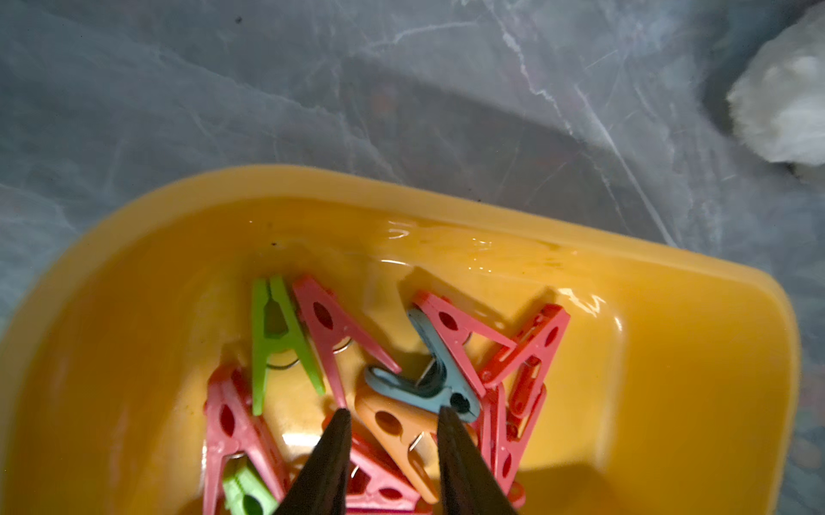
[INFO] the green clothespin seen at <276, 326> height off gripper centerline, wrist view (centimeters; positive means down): -1.5
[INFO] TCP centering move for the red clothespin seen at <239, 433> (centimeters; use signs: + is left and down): (+6.0, +1.5)
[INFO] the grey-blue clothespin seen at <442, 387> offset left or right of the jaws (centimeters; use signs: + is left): -1.9
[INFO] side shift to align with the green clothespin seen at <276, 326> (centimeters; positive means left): +4.8
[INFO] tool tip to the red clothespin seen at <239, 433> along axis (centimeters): 0.6
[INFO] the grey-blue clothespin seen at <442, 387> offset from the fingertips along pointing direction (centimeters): 2.6
